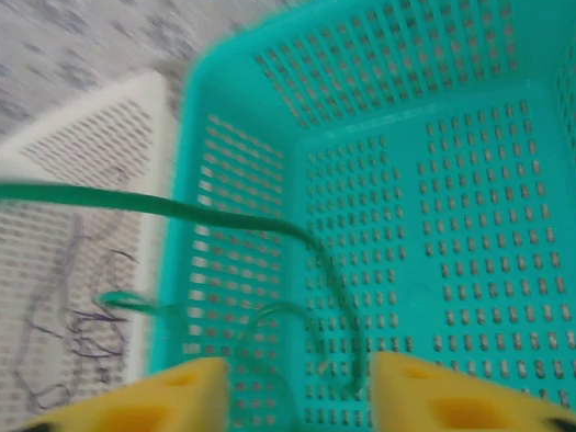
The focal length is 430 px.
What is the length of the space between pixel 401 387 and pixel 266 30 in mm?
266

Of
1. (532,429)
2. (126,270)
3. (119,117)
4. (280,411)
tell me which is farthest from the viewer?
(126,270)

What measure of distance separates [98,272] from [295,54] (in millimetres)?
304

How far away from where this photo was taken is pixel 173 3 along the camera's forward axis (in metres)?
0.321

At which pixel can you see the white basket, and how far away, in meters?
(41, 157), 0.438 meters

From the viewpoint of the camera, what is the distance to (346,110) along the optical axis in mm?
335

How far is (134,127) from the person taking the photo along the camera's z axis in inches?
15.38

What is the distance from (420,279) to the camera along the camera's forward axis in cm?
28.3

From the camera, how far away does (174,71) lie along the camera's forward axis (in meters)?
0.395

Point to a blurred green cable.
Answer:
(161,206)

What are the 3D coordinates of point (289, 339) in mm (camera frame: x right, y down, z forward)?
(1, 90, 312)

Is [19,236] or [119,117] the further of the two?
[19,236]

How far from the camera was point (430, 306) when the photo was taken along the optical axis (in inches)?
10.81

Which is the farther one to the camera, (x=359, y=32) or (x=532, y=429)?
(x=359, y=32)

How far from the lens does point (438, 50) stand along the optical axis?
281mm

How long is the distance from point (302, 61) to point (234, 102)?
0.192 ft

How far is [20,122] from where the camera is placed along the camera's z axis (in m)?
0.488

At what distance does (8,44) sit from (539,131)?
427mm

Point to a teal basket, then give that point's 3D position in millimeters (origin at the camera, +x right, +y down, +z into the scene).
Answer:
(304, 32), at (11, -122, 283)

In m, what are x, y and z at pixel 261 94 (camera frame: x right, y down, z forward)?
(-0.020, -0.093, 0.326)
